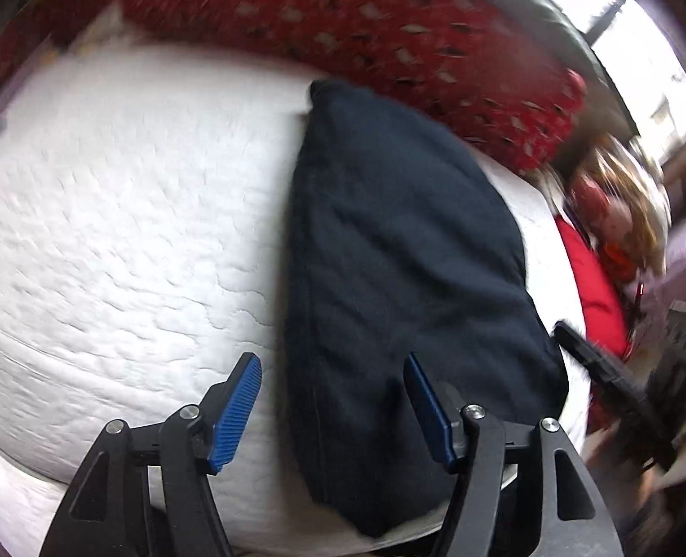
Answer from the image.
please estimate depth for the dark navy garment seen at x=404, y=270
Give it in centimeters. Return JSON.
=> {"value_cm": 15}
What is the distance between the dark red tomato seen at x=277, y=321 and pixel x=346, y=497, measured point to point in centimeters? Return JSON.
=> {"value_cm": null}
